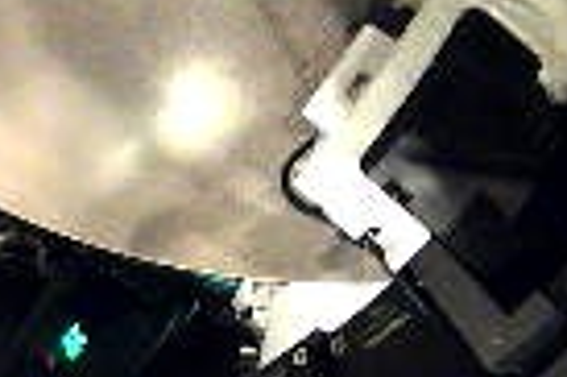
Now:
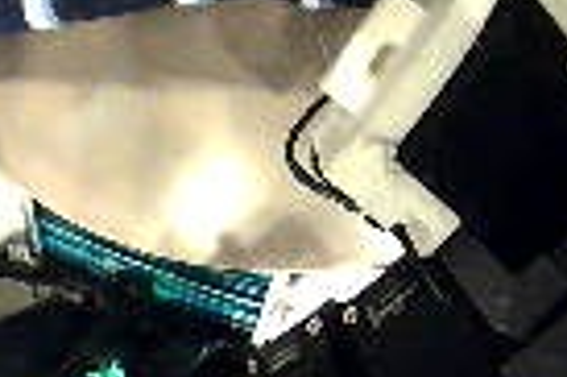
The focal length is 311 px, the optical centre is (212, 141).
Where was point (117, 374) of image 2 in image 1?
[74, 344]
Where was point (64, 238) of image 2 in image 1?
out of view
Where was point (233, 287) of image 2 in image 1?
hidden
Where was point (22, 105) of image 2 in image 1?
out of view
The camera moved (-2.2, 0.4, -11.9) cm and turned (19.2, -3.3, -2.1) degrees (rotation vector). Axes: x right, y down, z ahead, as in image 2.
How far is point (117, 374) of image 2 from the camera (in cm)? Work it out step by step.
Same point in image 1: (74, 344)
Lens distortion: too large to triangulate
Depth by eye: about 31.9 cm
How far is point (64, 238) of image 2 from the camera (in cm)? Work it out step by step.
Same point in image 1: out of view, so can't triangulate
Depth by eye: about 39.7 cm
